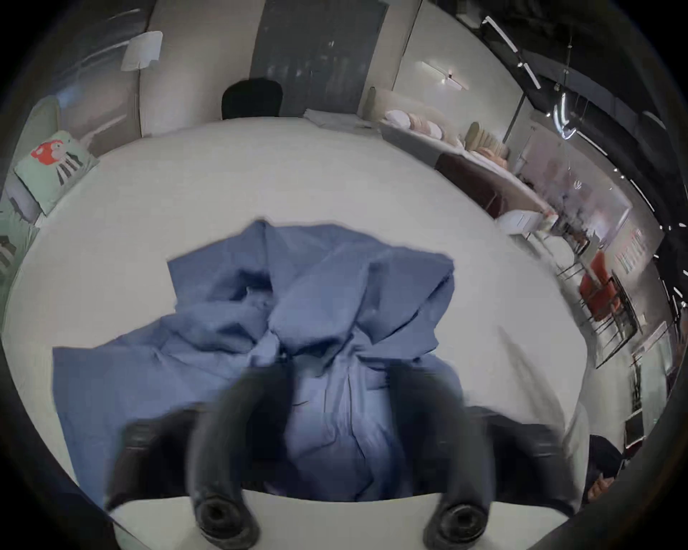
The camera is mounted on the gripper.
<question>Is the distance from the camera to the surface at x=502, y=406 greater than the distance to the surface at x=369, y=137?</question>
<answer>no</answer>
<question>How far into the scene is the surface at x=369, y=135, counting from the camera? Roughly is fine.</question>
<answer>789 mm</answer>
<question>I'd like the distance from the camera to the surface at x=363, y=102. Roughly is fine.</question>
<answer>2096 mm</answer>
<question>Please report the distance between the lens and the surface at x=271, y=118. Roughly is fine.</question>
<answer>803 mm</answer>
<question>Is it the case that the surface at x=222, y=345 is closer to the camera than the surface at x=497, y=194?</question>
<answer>yes</answer>
